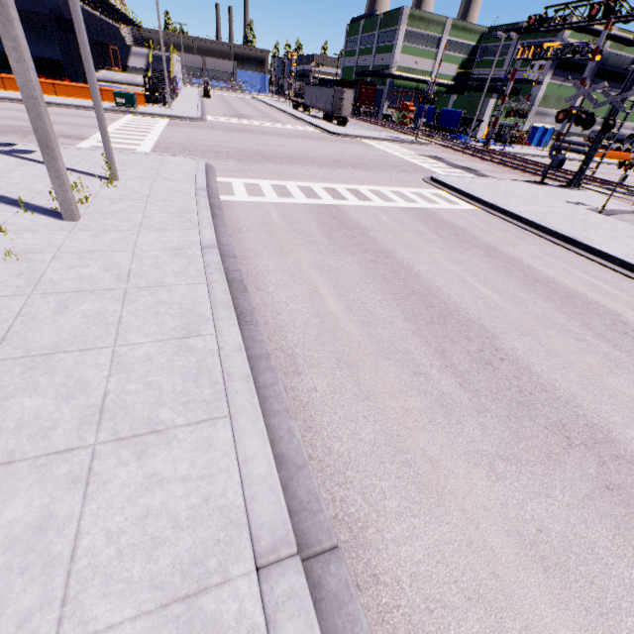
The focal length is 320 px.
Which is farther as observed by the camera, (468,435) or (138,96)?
(138,96)

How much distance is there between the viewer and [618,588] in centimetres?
280

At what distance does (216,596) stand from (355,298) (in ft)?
16.0

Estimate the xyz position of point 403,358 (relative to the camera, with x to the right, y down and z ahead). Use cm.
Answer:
(136, 65, 499)

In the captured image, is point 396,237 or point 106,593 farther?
point 396,237

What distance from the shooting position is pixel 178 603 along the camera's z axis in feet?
7.18

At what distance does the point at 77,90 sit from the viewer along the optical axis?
2583 centimetres

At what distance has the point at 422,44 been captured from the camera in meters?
52.4

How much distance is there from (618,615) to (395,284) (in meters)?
5.42

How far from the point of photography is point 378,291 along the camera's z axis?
260 inches

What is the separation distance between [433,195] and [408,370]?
1220cm

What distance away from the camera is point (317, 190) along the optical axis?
1266 centimetres

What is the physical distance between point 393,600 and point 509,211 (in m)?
13.8

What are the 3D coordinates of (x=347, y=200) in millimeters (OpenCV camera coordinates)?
(1144, -4409, 12008)

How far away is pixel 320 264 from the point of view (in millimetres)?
7328

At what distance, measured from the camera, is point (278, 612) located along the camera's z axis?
2.19 metres

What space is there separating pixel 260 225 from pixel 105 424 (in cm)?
674

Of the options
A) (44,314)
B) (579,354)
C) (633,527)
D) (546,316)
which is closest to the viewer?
(633,527)

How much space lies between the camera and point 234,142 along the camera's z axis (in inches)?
776

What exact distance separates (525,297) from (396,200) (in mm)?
7289

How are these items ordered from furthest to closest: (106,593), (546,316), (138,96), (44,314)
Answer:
(138,96), (546,316), (44,314), (106,593)

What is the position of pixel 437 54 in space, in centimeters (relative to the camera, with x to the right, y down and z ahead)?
(2040, -4440, 5372)

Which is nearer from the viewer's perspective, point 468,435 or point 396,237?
point 468,435
